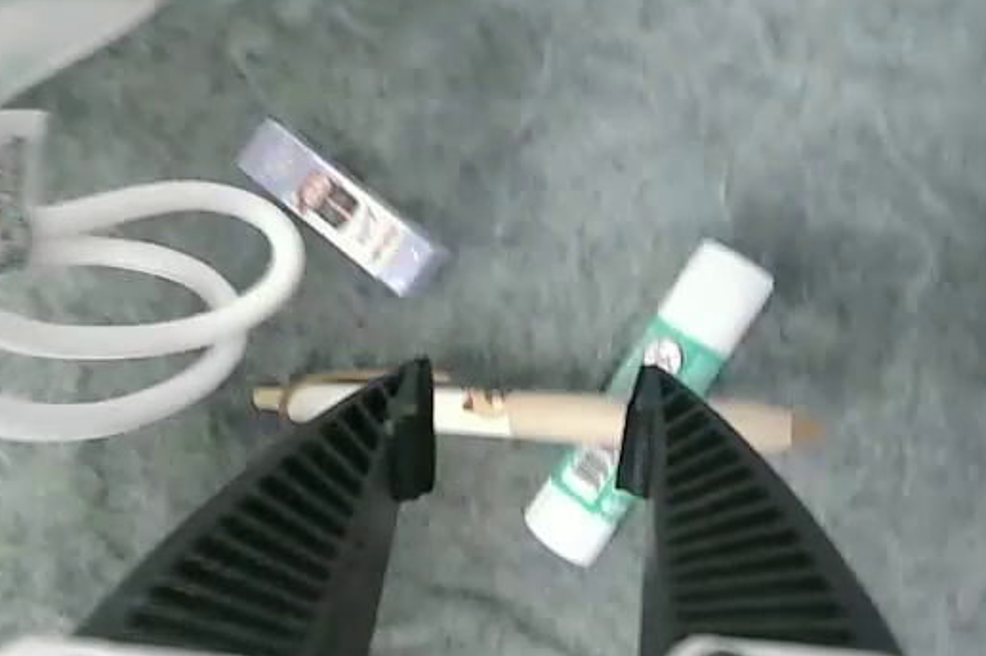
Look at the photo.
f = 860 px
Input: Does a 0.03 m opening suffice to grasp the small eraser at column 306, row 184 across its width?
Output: yes
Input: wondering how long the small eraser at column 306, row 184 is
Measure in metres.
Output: 0.065 m
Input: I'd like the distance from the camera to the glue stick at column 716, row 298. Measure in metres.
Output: 0.199 m
